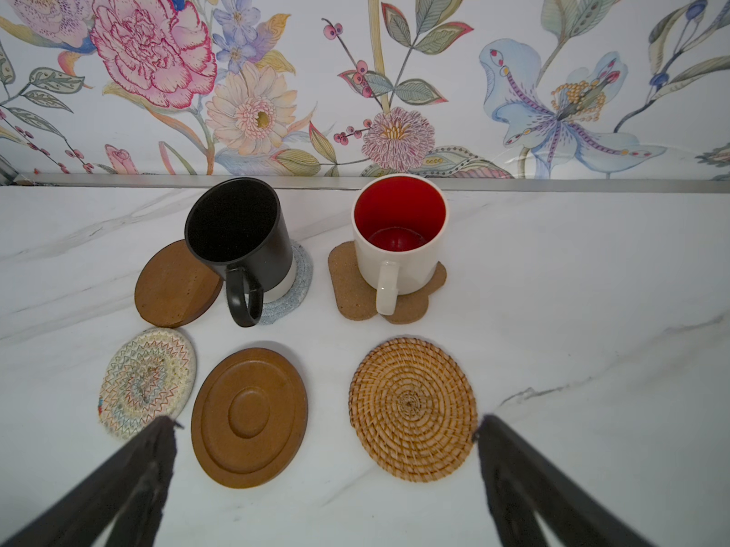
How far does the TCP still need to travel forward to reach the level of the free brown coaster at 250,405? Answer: 13.7 centimeters from the fingertips.
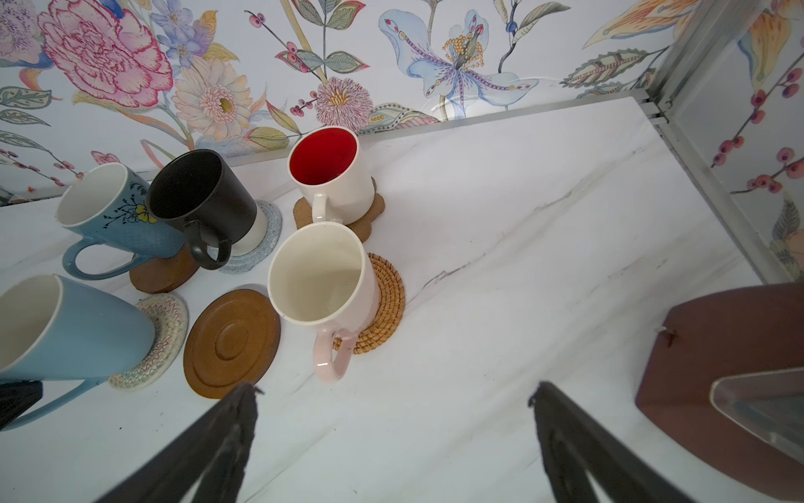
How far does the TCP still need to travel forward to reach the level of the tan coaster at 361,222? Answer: 26.9 centimeters from the fingertips.
